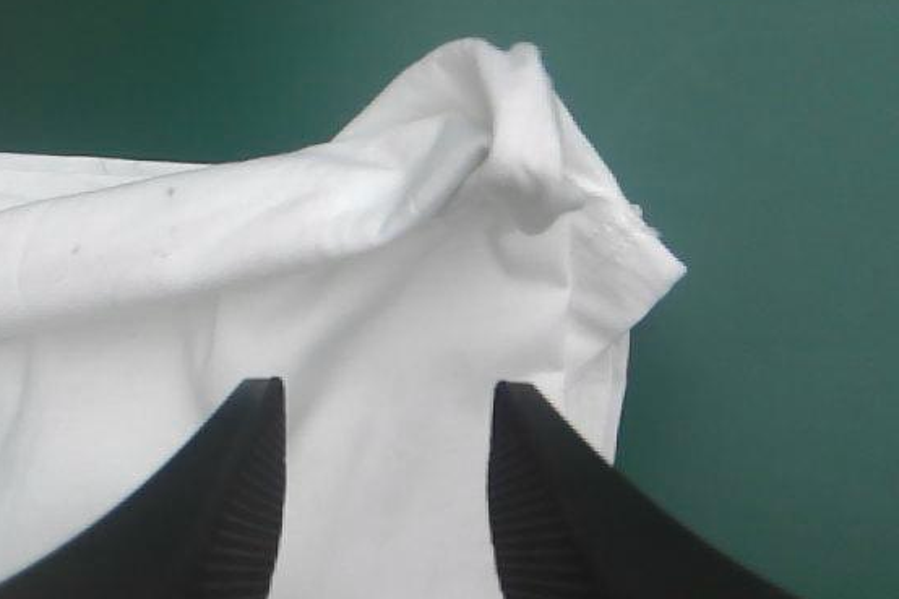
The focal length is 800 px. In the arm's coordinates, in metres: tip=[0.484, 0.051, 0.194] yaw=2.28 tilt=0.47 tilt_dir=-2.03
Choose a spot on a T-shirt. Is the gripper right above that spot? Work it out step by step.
T-shirt: pixel (64, 309)
Where the gripper would land: (454, 369)
Offset right in the picture ≈ -0.111 m
Offset up in the picture ≈ 0.015 m
Picture right, in the arm's axes = (cos(yaw), sin(yaw)) = (cos(2.28), sin(2.28)) = (-0.651, 0.759)
Picture up, in the arm's axes = (-sin(yaw), cos(yaw)) = (-0.759, -0.651)
Move = offset right × picture right + offset up × picture up = -0.111 × (-0.651, 0.759) + 0.015 × (-0.759, -0.651) = (0.061, -0.094) m
New position = tip + move = (0.484, 0.051) + (0.061, -0.094) = (0.545, -0.043) m
Length of the move = √(0.061² + (-0.094)²) = 0.112 m
Lined up (within 0.02 m)? 0.112 ≥ 0.02, so no
